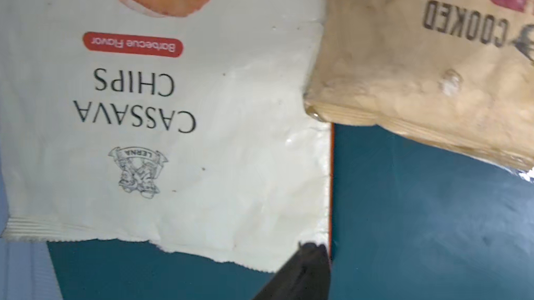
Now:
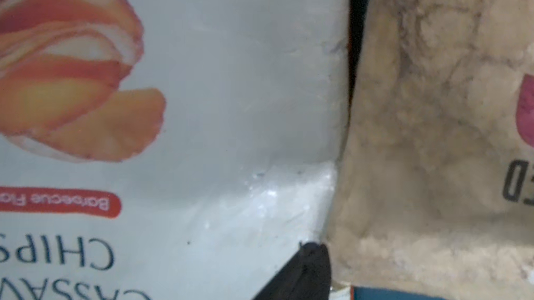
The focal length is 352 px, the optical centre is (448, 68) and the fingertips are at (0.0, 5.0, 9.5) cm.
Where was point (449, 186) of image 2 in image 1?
[389, 18]
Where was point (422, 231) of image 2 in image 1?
[373, 52]
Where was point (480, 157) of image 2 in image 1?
out of view
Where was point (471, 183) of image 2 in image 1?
[403, 16]
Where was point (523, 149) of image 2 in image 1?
out of view
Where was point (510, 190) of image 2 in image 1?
[428, 21]
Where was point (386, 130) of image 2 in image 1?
out of view
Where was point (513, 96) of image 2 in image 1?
out of view
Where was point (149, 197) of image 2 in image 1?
[201, 42]
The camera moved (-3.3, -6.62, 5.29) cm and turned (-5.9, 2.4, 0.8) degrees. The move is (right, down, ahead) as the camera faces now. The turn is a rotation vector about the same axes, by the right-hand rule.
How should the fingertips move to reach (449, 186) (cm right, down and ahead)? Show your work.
Match in image 1: (389, 18)
Lens distortion: small
Without the rotation = (389, 18) rotated by (5.9, -2.4, -0.8) degrees = (371, -19)
Disparity in y = -19 - 186 = -205 px
Pixels from centre = -19 - 68 = -87 px
Depth = (focal length × move down - pixels from centre × move ahead) / disparity = (352 × (-6.62) - (-87) × 5.29) / (-205) = (-2330.24 - (-460.23)) / (-205) = -1870.01 / (-205) = 9.1 cm
Right of the camera ≈ 0.0 cm
Down from the camera ≈ 2.9 cm
From the fingertips = (right, down, depth) - fingertips = (0.0, 2.9, 9.1) - (0.0, 5.0, 9.5) = (0.0, -2.1, -0.4) cm
If I closed now, would that point be between the fingertips? no
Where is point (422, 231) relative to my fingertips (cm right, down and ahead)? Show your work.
Match in image 1: (373, 52)
Lens distortion: small
Without the rotation = (373, 52) rotated by (5.9, -2.4, -0.8) degrees = (356, 16)
Disparity in y = 16 - 231 = -215 px
Pixels from centre = 16 - 68 = -52 px
Depth = (focal length × move down - pixels from centre × move ahead) / disparity = (352 × (-6.62) - (-52) × 5.29) / (-215) = (-2330.24 - (-275.08)) / (-215) = -2055.16 / (-215) = 9.6 cm
Right of the camera ≈ -0.7 cm
Down from the camera ≈ 4.2 cm
From the fingertips = (right, down, depth) - fingertips = (-0.7, 4.2, 9.6) - (0.0, 5.0, 9.5) = (-0.7, -0.8, 0.1) cm
If I closed now, would that point be between the fingertips? yes
